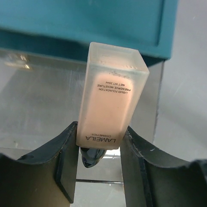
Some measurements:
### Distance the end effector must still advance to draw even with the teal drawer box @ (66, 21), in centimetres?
The fingertips would draw even with the teal drawer box @ (66, 21) after a forward move of 6.2 centimetres.

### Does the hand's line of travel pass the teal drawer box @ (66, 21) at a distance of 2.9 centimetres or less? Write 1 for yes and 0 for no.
0

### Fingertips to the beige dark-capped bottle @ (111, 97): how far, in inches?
Measured from the fingertips, the beige dark-capped bottle @ (111, 97) is 2.2 inches away.

